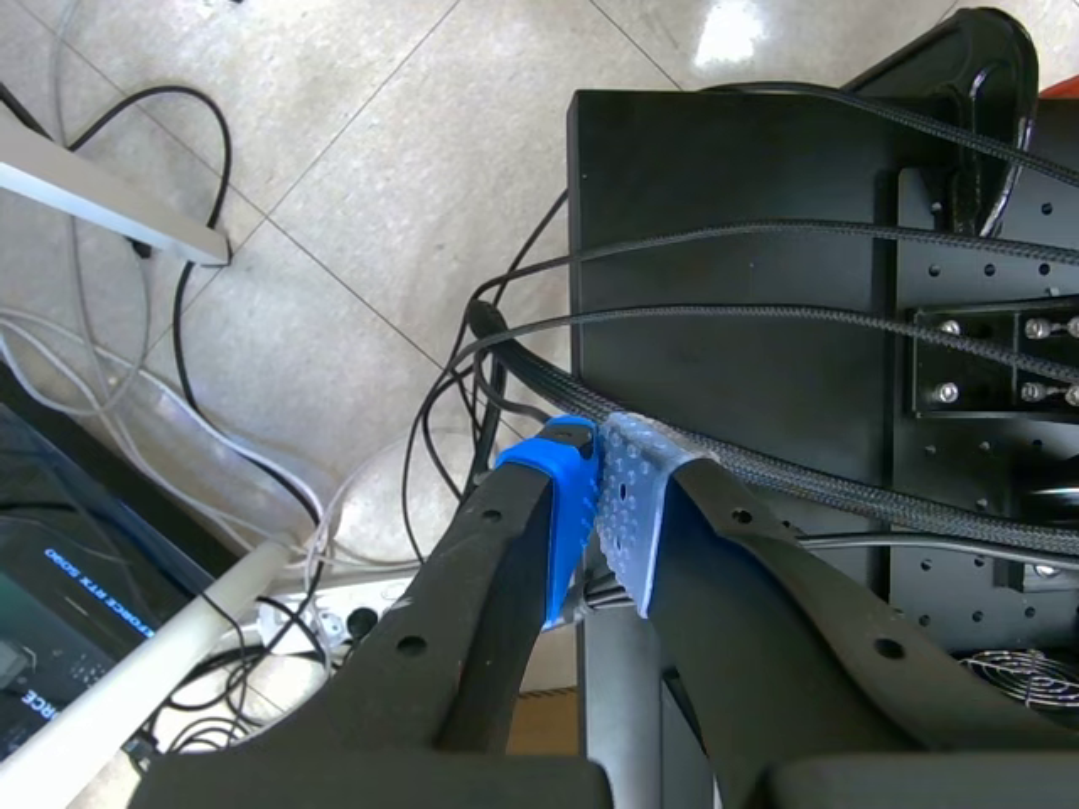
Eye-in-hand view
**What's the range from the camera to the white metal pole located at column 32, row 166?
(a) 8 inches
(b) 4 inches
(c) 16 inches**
c

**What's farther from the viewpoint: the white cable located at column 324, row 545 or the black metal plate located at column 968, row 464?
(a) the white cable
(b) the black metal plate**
a

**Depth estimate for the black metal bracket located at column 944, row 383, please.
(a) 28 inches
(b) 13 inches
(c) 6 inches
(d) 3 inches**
b

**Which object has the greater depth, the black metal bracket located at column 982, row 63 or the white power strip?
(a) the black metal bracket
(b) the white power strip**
b

